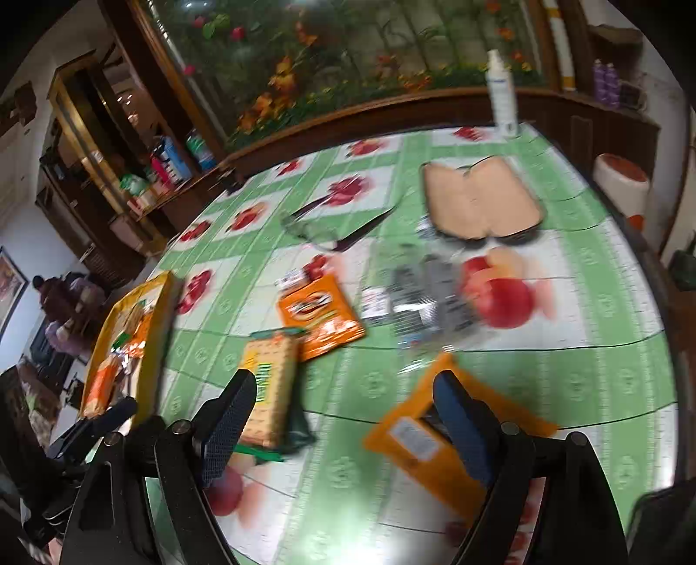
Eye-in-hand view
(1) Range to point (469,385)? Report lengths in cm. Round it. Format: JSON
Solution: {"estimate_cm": 15}
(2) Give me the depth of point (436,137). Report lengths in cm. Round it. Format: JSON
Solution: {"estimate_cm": 43}
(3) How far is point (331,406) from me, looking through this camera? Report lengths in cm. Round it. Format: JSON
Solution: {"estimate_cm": 19}
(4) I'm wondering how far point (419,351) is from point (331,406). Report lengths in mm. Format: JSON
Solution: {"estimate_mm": 77}
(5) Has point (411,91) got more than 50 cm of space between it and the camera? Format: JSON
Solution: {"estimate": true}
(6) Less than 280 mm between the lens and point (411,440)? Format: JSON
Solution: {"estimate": true}
